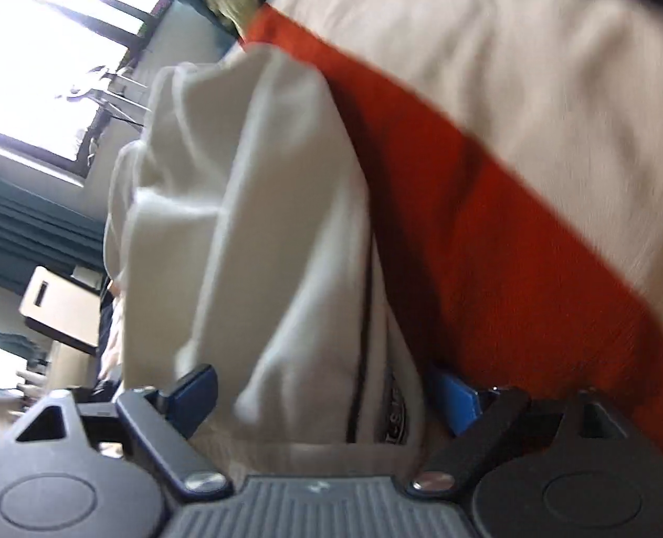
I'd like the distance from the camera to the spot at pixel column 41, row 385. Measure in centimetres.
Roughly 147 cm.
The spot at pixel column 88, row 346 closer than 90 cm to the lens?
Nope.
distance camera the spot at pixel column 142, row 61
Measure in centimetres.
Roughly 150 cm.
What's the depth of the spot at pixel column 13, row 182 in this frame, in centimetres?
Roughly 159 cm.
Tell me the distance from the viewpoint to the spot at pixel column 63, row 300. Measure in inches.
Roughly 56 in.
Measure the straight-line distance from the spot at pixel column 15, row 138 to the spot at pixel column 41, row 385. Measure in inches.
Roughly 53 in.
